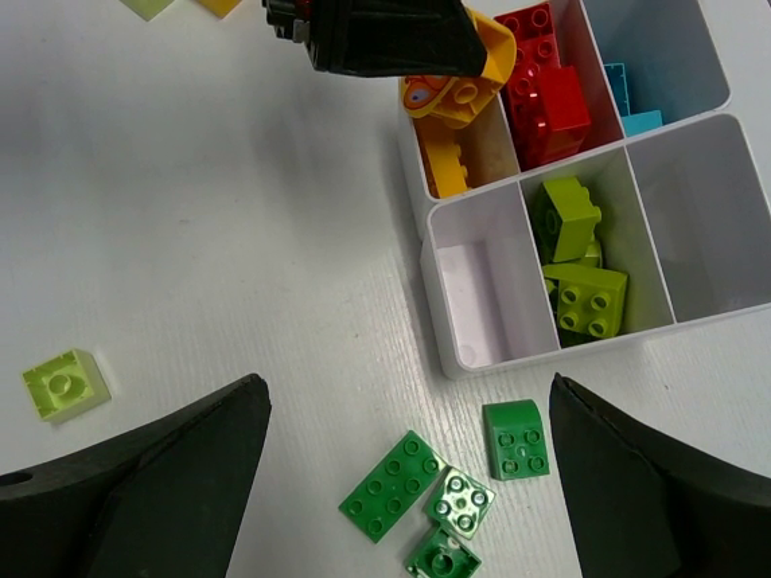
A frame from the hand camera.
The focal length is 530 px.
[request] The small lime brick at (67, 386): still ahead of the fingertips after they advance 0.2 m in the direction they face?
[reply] No
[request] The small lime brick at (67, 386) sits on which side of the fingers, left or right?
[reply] left
